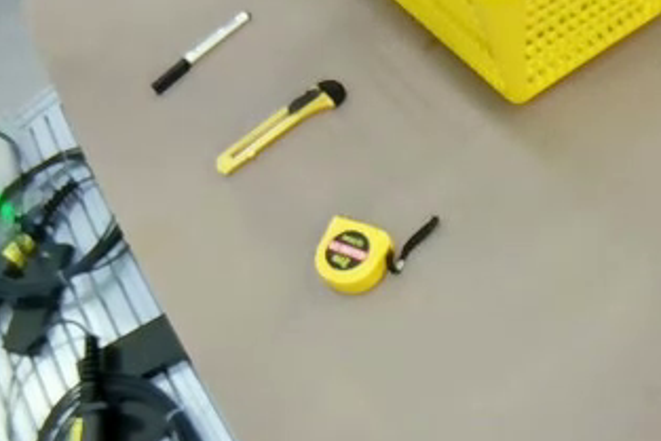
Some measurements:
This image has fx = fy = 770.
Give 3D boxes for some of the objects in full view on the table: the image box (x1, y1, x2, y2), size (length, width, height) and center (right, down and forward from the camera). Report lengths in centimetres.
1. yellow tape measure: [315, 215, 439, 295]; [9.5, 6.6, 2.4]; [3.8, 3.1, 63.1] cm

